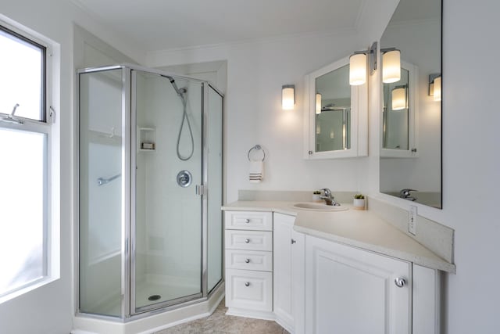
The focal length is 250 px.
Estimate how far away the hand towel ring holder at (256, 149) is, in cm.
249.6
